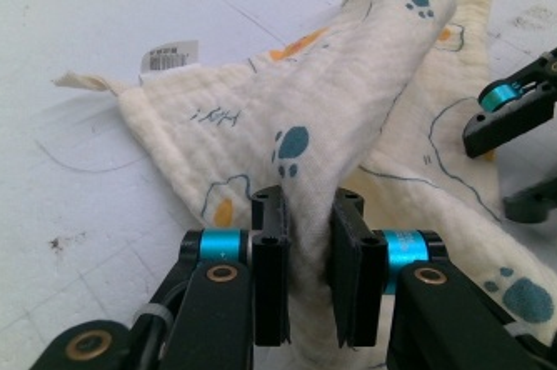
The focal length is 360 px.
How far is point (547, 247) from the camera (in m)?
0.161
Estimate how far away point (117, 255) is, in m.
0.137
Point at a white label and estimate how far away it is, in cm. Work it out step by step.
Pixel: (169, 57)
Edges: (141, 67), (198, 47)
Apparent span = sqrt((198 - 141)**2 + (67 - 47)**2) = 60 px
Real span ~ 3.5 cm
Distance = focal length * real span / apparent span = 360 * 3.5 / 60 = 21.0 cm
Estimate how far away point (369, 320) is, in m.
0.078
